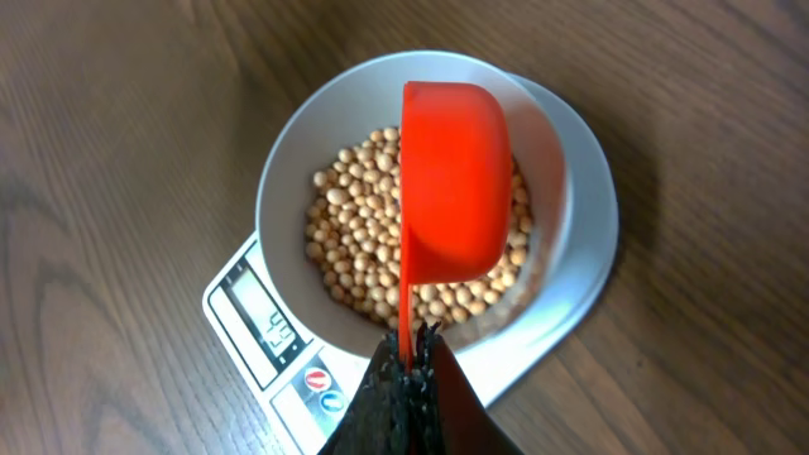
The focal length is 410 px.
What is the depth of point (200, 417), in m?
0.25
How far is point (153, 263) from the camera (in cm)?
28.6
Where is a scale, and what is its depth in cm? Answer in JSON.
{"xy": [301, 377], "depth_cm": 21.7}
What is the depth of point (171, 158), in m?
0.30
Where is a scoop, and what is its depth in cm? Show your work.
Position in the image: (456, 149)
Endpoints: (400, 225), (507, 226)
Size in pixels = √((507 - 400)² + (226 - 225)²) = 107 px
Real size ≈ 2.9 cm
Depth = focal length × real size / size in pixels = 410 × 2.9 / 107 = 11.1 cm
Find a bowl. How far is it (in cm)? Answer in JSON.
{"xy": [355, 105], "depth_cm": 18.2}
